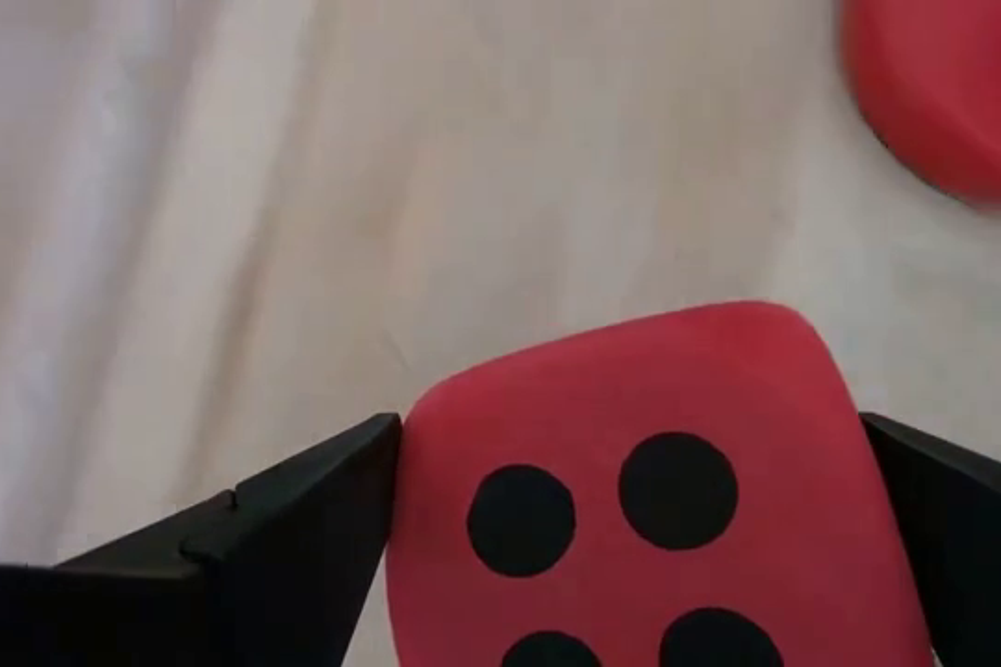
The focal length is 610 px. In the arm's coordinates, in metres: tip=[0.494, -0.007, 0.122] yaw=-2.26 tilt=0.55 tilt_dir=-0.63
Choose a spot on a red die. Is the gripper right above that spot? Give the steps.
Red die: at (646, 521)
Spot straight below the gripper: (629, 439)
Error right in the picture ≈ 0.001 m
Error up in the picture ≈ -0.012 m
Picture right, in the arm's axes = (cos(yaw), sin(yaw)) = (cos(-2.26), sin(-2.26)) = (-0.636, -0.772)
Picture up, in the arm's axes = (-sin(yaw), cos(yaw)) = (0.772, -0.636)
Move = error right * picture right + error up * picture up = 0.001 * (-0.636, -0.772) + (-0.012) * (0.772, -0.636) = (-0.010, 0.007) m
Goal = tip + move = (0.494, -0.007) + (-0.010, 0.007) = (0.484, 0.000) m
Length of the move = sqrt((-0.010)^2 + 0.007^2) = 0.012 m
Lined up (within 0.02 m)? 0.012 < 0.02, so yes
